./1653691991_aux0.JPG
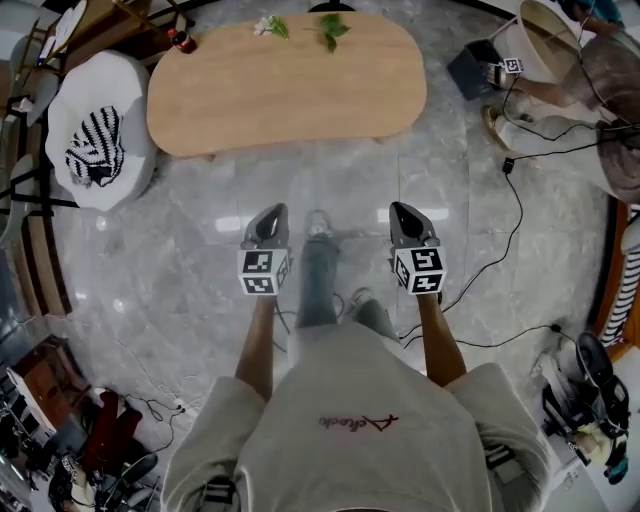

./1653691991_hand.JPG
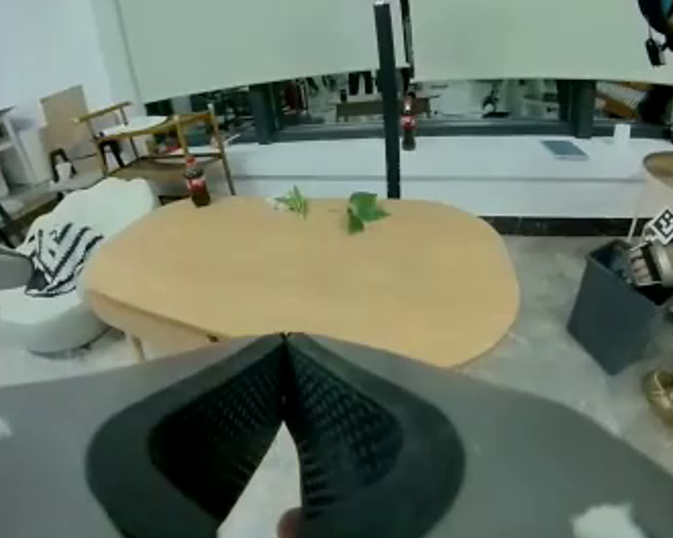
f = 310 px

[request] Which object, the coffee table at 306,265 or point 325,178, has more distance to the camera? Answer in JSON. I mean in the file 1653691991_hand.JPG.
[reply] {"value": "point 325,178"}
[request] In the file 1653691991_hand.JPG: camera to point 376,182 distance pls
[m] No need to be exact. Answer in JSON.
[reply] {"value_m": 1.33}
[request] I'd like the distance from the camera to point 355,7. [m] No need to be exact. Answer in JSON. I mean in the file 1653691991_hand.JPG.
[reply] {"value_m": 1.01}
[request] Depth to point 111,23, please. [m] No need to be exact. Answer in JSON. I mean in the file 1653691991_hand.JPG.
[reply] {"value_m": 1.15}
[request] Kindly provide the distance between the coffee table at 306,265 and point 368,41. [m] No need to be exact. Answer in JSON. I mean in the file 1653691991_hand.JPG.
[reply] {"value_m": 1.10}
